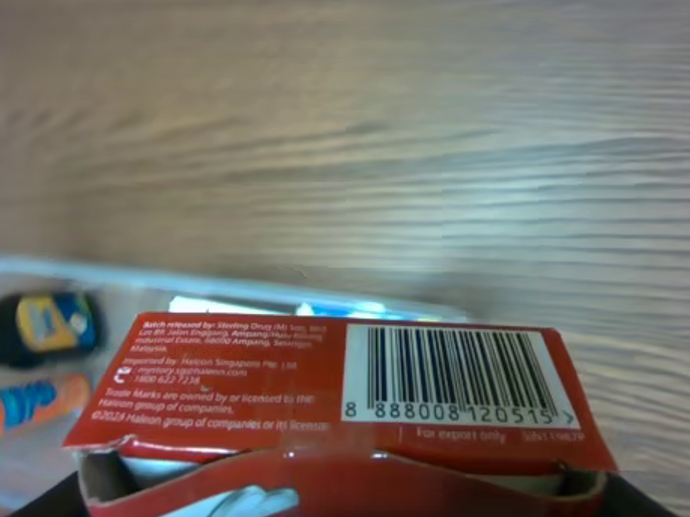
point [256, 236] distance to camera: 34.2 centimeters
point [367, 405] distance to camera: 6.5 centimeters
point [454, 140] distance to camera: 31.4 centimeters
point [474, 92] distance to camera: 31.3 centimeters
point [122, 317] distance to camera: 36.2 centimeters
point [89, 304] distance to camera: 37.0 centimeters
